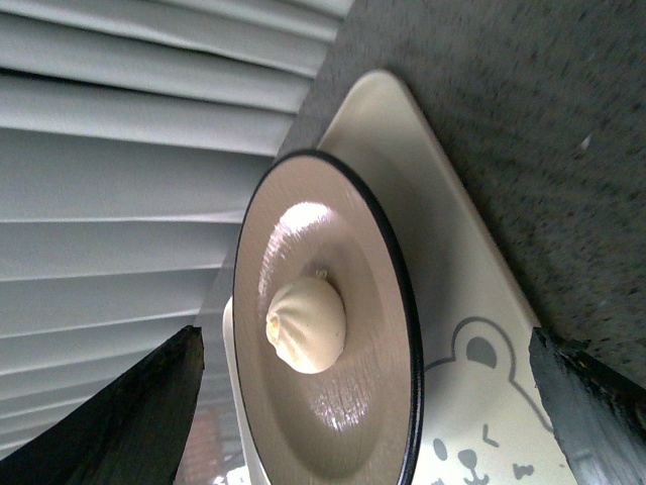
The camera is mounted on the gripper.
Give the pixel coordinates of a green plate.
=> I'd need a view that shows the green plate, and this one doesn't.
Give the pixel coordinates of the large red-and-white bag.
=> I can't find the large red-and-white bag in this picture.
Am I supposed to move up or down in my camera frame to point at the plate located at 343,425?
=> down
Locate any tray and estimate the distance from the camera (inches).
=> 444,293, 7.7 inches
